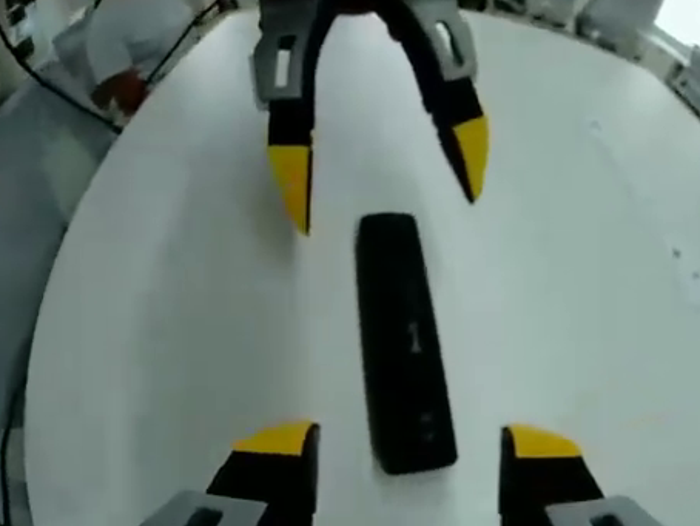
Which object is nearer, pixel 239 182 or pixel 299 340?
pixel 299 340

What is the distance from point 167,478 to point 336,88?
36.7 cm

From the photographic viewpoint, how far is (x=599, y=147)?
271mm

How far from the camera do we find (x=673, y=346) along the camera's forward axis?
0.152 meters

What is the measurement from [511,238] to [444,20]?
15.1 centimetres

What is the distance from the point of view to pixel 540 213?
0.720ft

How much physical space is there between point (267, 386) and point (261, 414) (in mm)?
16

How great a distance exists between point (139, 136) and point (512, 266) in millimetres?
395

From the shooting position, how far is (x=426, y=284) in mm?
179

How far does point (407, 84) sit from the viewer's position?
320 mm

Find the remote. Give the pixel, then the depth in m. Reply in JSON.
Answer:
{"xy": [403, 338], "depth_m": 0.163}

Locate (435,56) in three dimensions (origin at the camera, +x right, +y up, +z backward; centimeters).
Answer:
(3.8, 10.2, -13.2)

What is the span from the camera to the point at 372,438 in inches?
5.80

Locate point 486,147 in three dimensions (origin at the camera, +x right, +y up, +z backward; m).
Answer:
(0.069, 0.061, -0.151)

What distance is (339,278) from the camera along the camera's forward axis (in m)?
0.197

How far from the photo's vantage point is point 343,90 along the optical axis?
12.33 inches

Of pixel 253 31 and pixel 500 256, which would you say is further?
pixel 253 31

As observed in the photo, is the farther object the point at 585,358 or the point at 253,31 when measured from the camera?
the point at 253,31
